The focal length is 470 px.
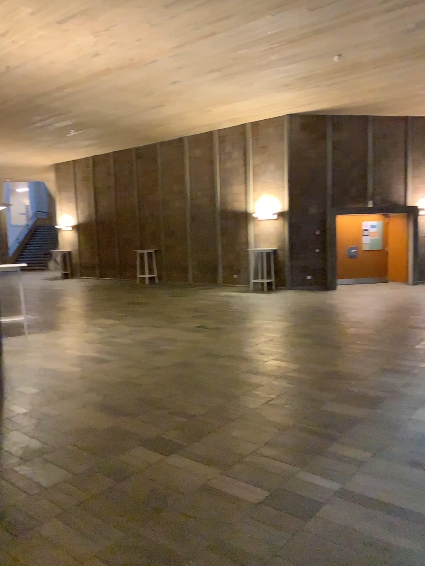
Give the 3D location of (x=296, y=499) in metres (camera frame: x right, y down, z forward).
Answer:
(0.50, 1.30, 2.75)

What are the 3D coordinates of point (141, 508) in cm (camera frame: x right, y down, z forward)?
(-40, 133, 270)

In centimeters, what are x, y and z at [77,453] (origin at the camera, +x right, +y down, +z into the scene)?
(-97, 128, 340)

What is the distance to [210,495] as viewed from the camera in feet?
9.23

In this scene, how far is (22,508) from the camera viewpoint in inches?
107

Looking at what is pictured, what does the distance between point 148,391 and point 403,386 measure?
2.53m

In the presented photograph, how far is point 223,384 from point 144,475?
1.87 meters

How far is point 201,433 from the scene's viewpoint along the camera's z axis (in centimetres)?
370

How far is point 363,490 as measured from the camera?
2.84 meters

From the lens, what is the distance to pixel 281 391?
4.63m

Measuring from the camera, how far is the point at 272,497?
9.10 ft

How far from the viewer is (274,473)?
306cm

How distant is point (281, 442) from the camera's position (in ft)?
11.6

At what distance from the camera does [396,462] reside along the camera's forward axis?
125 inches
